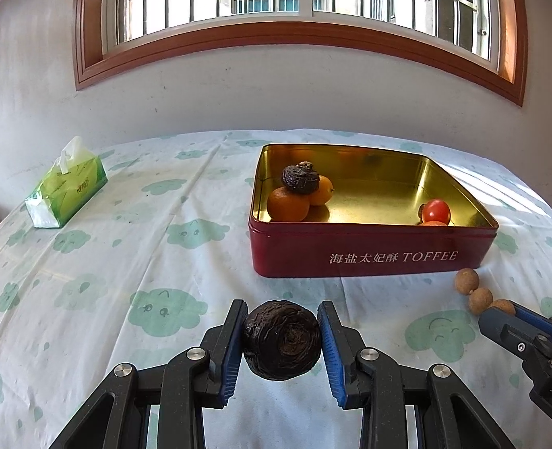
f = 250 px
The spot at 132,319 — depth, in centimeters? 15.6
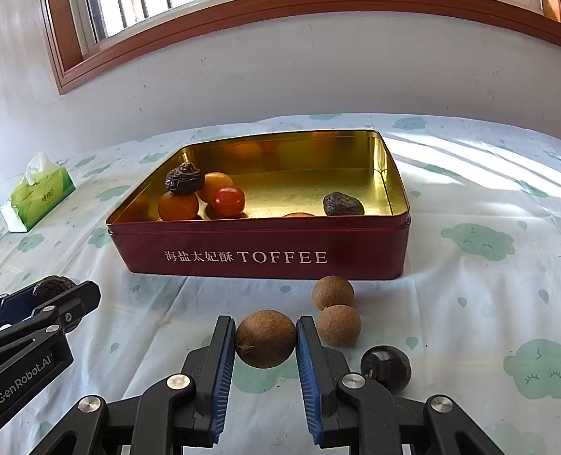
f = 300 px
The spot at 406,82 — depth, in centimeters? 56.0
